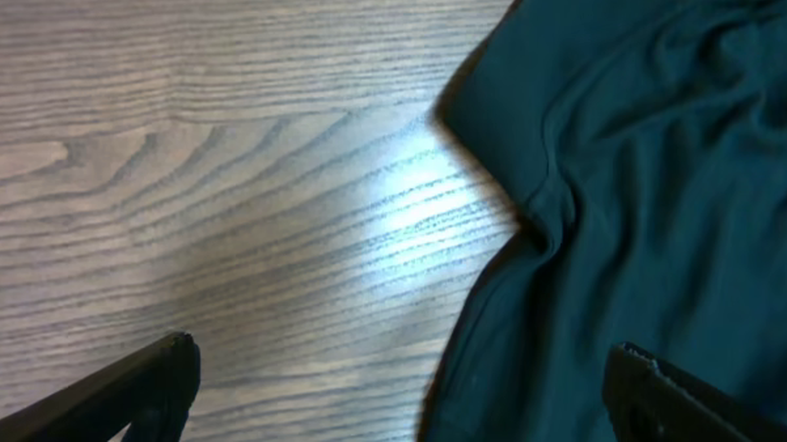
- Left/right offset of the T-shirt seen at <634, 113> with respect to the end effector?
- Right: 12.6 cm.
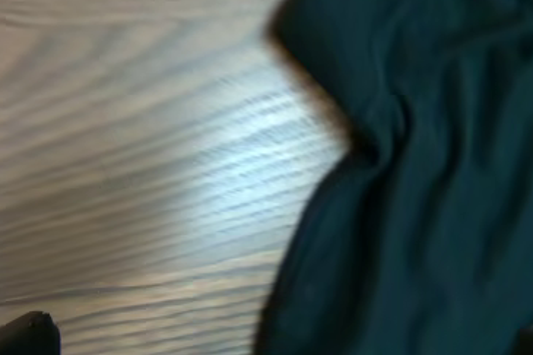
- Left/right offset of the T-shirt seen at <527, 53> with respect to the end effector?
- Right: 14.1 cm.
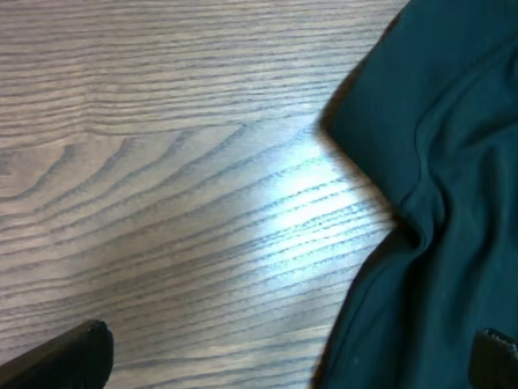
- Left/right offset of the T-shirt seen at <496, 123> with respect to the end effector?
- Right: 12.6 cm.
